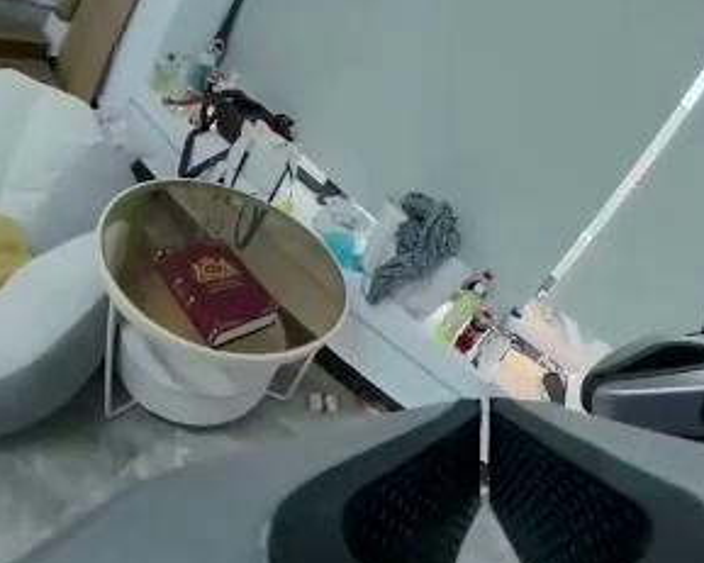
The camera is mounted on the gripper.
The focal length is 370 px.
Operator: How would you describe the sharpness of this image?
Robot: The image is rather soft and slightly blurry, with little fine detail visible.
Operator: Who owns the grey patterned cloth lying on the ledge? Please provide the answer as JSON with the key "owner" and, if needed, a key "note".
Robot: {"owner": null, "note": "The owner cannot be determined from the photo."}
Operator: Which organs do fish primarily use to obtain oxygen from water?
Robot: Fish primarily use their gills to obtain oxygen from water.
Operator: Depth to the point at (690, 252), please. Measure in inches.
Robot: Close to 31.4 in.
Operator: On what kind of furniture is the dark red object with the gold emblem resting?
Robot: On a round table
